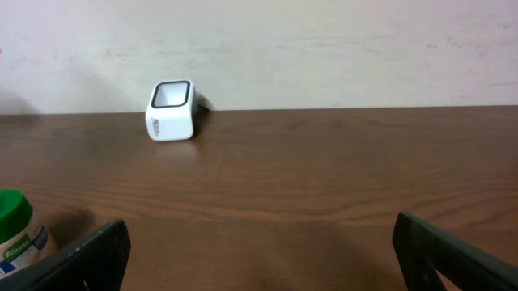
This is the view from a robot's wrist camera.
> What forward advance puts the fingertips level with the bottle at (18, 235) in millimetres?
118
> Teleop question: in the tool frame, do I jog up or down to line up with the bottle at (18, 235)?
down
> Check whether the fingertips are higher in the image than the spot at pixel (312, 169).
no
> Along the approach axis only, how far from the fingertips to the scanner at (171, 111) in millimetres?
386
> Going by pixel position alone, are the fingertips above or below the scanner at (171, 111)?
below
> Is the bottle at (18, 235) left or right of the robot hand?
left
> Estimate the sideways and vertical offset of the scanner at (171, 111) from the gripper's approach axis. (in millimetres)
158 to the left, 71 down
